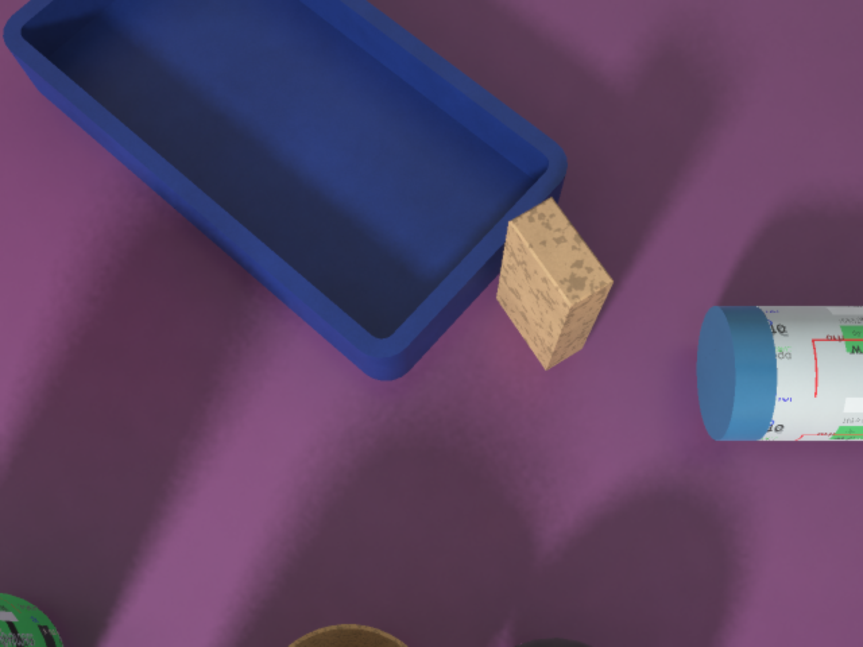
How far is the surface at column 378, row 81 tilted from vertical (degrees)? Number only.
90
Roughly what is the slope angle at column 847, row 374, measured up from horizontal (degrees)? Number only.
17
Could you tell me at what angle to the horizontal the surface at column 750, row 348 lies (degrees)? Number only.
4
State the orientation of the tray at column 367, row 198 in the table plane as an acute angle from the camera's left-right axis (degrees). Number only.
41
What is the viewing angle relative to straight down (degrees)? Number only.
19
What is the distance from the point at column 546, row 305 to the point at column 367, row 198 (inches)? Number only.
4
